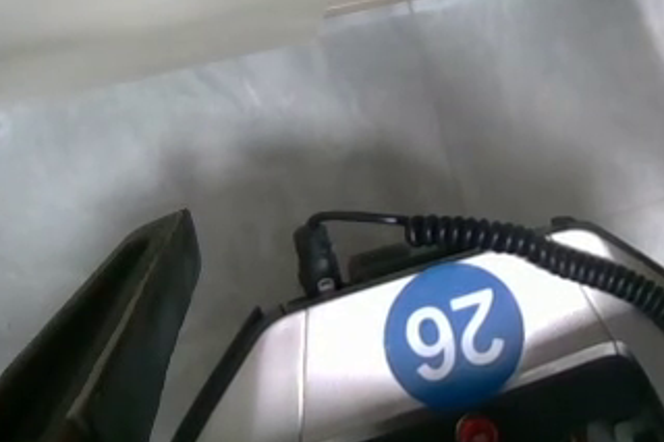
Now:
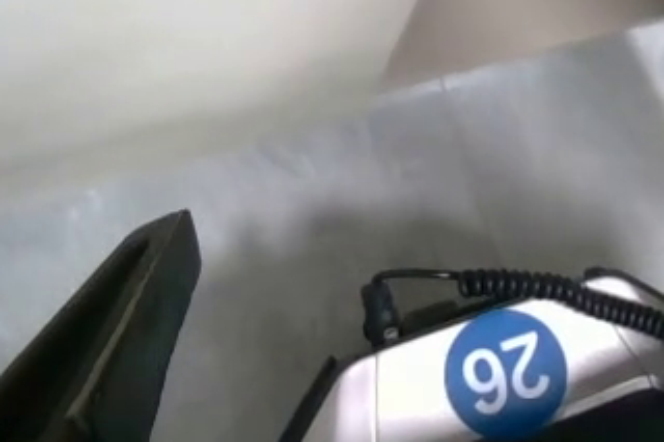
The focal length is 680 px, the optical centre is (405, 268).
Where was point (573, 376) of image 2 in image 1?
[531, 340]
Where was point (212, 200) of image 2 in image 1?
[140, 127]
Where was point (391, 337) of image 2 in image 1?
[326, 289]
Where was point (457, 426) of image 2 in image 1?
[396, 392]
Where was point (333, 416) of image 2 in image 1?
[254, 377]
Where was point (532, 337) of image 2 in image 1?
[487, 295]
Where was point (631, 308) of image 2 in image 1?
[602, 266]
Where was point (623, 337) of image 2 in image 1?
[589, 298]
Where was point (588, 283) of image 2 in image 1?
[554, 236]
